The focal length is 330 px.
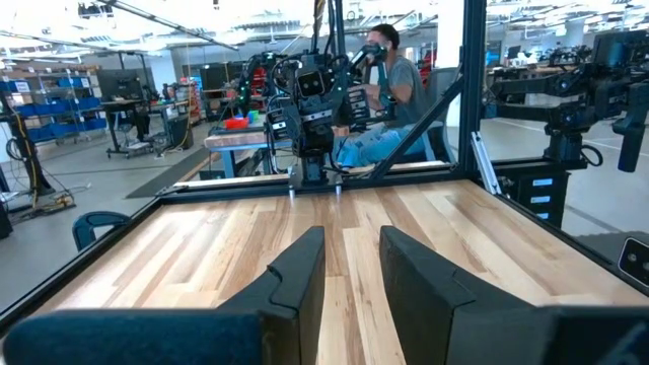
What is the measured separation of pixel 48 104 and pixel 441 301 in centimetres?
616.5

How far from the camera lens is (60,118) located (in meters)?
4.846

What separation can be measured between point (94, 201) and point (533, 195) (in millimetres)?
4182

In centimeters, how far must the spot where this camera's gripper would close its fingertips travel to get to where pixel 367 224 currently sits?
48.2

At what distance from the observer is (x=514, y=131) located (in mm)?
3724

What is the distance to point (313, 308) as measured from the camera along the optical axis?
7.4cm

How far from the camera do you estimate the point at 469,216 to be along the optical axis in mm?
581

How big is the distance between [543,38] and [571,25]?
1.091ft

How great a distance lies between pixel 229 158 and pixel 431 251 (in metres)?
1.946

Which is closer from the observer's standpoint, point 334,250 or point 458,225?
point 334,250

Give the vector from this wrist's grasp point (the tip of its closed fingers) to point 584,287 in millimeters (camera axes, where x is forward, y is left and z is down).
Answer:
(266, -288, 99)

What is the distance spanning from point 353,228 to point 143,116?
5579 millimetres

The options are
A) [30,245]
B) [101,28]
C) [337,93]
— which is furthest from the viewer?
[101,28]

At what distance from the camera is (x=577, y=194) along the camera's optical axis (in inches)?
96.69

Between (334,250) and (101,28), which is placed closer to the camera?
(334,250)

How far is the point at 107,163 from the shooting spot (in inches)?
201.21

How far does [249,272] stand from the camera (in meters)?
0.469

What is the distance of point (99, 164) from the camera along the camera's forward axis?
508.9 cm

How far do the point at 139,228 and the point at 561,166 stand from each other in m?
0.936

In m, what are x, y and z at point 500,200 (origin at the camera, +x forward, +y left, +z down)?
(0.639, -0.340, 0.029)

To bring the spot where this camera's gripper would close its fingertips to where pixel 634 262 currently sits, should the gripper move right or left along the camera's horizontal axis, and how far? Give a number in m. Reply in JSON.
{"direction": "right", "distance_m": 0.336}

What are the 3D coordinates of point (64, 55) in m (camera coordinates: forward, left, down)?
(4.863, 3.926, -1.949)

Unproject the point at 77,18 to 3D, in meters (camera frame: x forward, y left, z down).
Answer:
(4.645, 3.561, -2.384)

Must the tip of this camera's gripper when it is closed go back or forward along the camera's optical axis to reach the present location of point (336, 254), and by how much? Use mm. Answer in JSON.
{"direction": "forward", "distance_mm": 386}

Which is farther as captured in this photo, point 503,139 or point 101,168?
point 101,168

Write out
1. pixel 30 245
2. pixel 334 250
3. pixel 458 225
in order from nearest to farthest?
pixel 334 250, pixel 458 225, pixel 30 245

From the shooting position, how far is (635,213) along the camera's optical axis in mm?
2087
